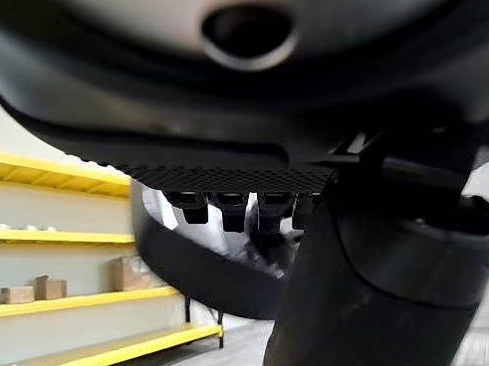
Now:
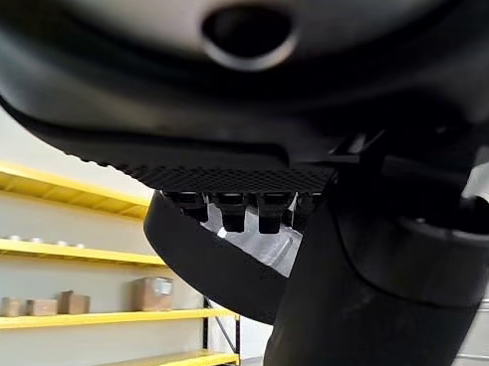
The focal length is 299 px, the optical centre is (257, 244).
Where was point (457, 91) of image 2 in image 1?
on the gripper
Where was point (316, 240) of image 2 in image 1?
on the gripper
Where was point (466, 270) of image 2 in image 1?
on the gripper
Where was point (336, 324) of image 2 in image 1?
on the gripper
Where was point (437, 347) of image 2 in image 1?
on the gripper
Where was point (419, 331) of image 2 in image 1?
on the gripper
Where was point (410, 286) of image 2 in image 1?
on the gripper
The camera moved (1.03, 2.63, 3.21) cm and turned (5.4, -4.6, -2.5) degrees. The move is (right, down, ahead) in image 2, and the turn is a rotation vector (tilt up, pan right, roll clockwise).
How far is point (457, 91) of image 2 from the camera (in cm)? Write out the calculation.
In image 1: it moves with the camera, so can't triangulate
Depth by eye ≈ 5.0 cm
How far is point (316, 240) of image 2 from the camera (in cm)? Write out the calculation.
In image 1: it moves with the camera, so can't triangulate
Depth by eye ≈ 7.3 cm
